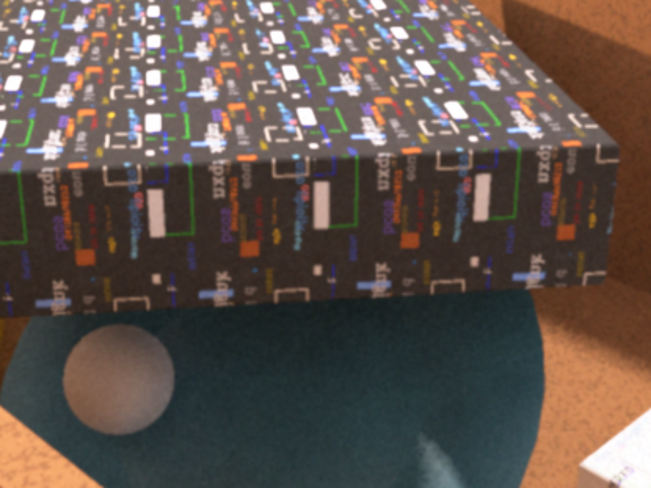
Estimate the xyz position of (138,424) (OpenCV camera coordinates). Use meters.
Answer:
(-0.071, 0.069, 0.453)

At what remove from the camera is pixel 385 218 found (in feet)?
1.216

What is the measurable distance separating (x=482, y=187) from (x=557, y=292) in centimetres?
24.0

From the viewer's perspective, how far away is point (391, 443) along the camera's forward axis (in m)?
0.443

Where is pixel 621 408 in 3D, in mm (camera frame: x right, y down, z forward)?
(128, 71, 516)

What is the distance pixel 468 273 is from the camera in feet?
1.256

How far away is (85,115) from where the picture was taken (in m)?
0.395

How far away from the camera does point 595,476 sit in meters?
0.365

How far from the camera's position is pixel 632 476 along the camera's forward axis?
1.187ft

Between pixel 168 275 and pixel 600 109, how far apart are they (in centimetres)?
28.3

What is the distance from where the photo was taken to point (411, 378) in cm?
45.5

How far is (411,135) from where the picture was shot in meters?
0.377

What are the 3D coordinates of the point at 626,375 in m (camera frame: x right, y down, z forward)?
(0.135, 0.059, 0.536)

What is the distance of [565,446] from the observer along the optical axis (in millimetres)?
495
